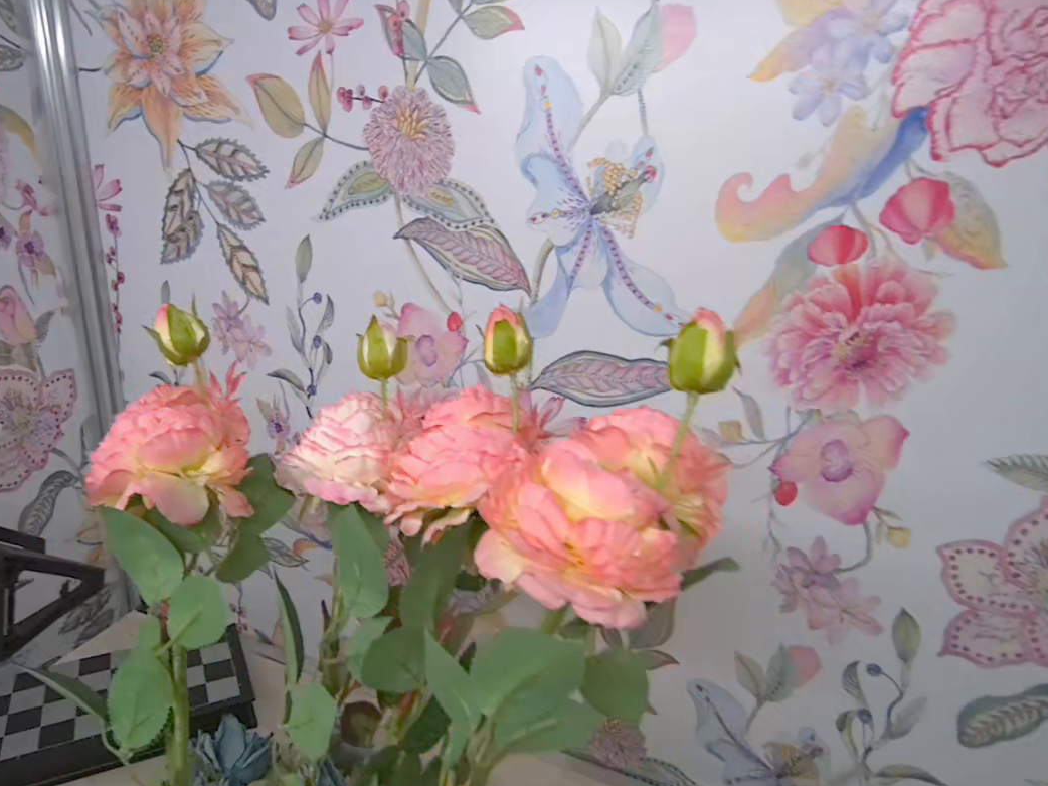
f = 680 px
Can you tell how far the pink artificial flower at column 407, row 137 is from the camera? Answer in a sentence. The depth of the pink artificial flower at column 407, row 137 is 67.0 cm.
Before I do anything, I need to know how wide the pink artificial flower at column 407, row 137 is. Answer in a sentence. Side to side, the width of the pink artificial flower at column 407, row 137 is about 9.9 cm.
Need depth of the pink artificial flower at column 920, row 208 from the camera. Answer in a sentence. The camera sees the pink artificial flower at column 920, row 208 at a depth of 51.6 cm.
